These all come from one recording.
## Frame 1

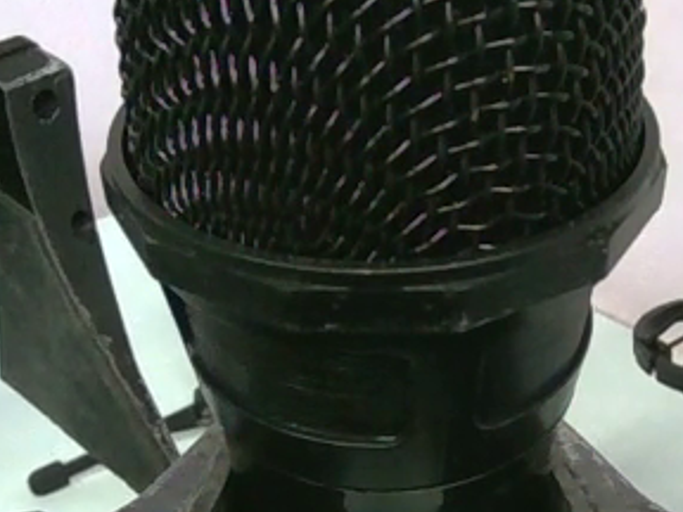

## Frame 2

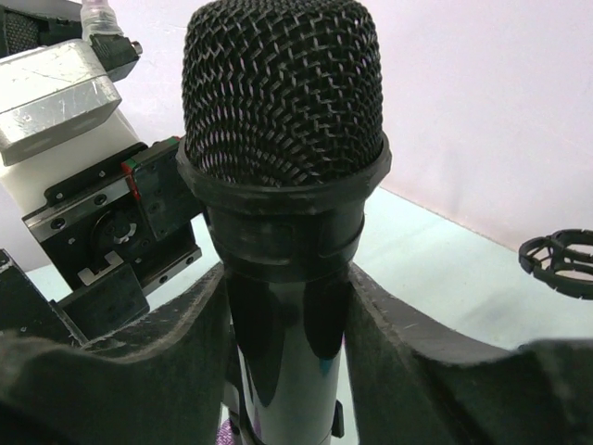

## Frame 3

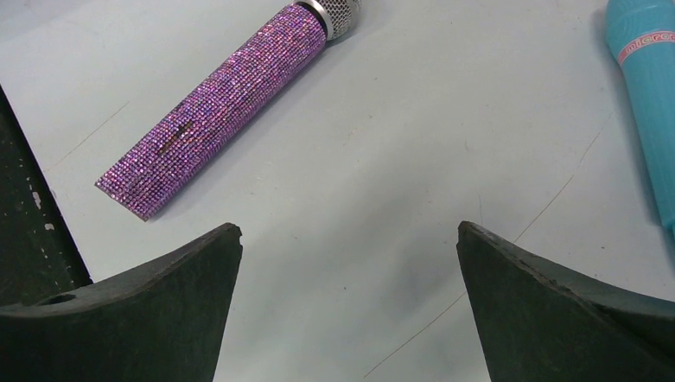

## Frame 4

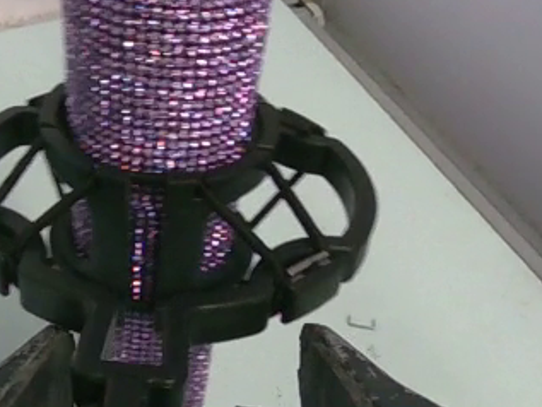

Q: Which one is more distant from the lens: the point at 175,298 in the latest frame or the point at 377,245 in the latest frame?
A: the point at 377,245 in the latest frame
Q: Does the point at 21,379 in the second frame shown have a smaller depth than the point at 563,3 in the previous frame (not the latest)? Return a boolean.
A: true
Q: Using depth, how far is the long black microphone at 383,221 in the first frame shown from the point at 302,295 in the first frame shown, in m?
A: 0.009 m
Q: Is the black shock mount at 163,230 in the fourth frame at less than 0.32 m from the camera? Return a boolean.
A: true
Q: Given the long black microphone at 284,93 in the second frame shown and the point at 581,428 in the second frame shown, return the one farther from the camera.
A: the long black microphone at 284,93 in the second frame shown
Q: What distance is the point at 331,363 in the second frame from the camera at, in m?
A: 0.135 m
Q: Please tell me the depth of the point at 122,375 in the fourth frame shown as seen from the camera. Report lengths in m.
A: 0.114 m
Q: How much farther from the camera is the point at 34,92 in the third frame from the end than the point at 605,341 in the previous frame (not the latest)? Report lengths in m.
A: 0.065 m
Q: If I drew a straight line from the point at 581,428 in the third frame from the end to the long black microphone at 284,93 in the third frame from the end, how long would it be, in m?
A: 0.068 m
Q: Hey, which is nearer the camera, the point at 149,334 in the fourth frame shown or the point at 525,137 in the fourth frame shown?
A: the point at 149,334 in the fourth frame shown
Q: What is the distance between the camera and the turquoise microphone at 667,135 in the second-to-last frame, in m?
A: 0.231 m
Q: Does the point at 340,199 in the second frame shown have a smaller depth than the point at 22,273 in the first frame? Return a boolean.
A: true
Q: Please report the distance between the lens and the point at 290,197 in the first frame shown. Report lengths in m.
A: 0.082 m
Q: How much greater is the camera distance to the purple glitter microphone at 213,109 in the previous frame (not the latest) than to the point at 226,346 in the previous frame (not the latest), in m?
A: 0.033 m
